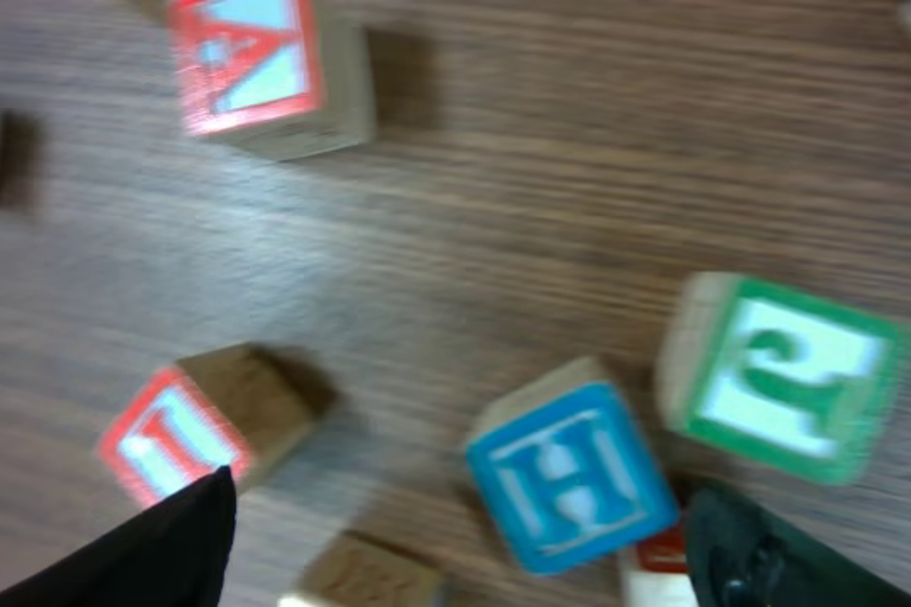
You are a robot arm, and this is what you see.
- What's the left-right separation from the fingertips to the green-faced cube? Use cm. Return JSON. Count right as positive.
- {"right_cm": 5.5}
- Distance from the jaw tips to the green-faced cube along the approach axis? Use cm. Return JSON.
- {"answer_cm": 1.0}
